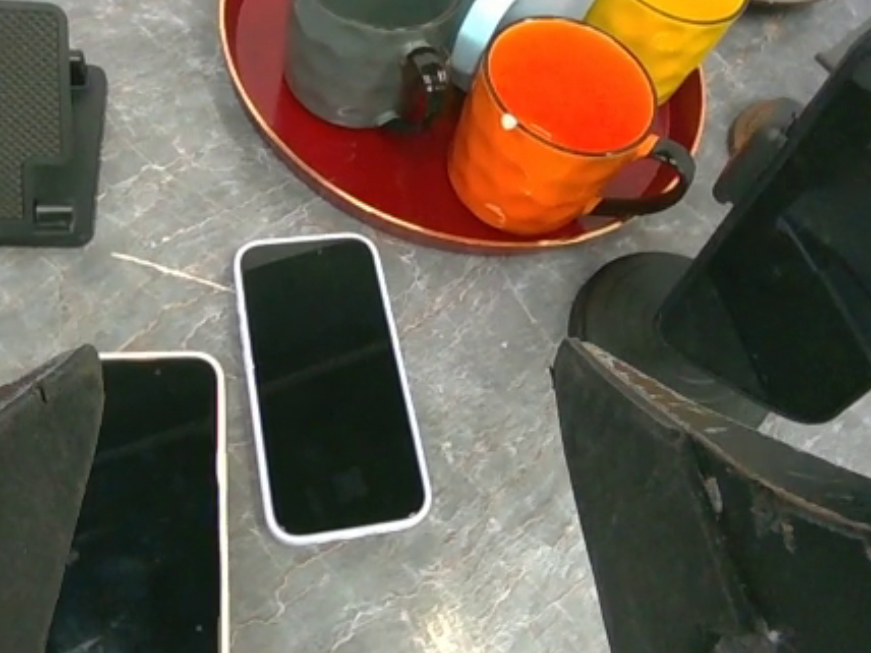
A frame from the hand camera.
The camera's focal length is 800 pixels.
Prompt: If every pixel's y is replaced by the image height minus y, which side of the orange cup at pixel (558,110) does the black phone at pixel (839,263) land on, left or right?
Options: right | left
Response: right

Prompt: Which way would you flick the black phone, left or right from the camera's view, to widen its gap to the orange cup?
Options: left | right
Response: right

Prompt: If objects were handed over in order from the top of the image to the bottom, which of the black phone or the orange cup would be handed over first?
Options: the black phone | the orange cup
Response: the orange cup

